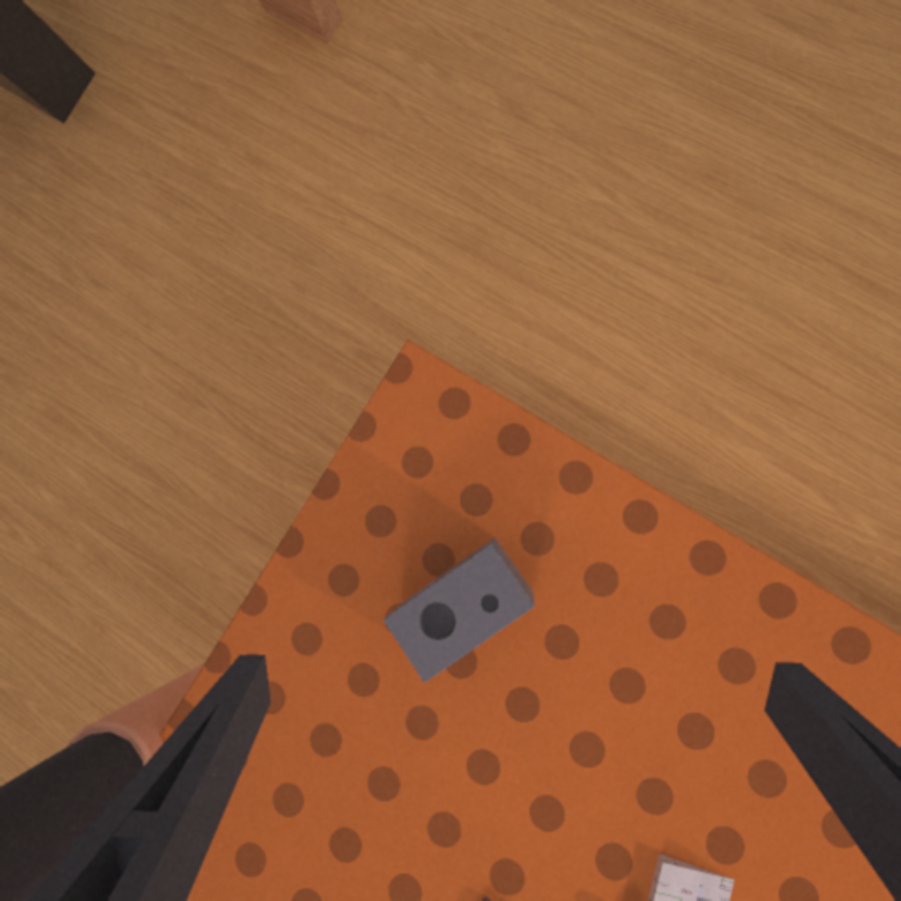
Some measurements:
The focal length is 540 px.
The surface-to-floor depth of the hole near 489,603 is 1 centimeter.
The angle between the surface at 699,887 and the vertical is 79 deg.
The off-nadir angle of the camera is 9 deg.
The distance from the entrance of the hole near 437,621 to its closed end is 2 centimeters.
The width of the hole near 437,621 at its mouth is 3 centimeters.
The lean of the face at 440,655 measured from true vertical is 90 deg.
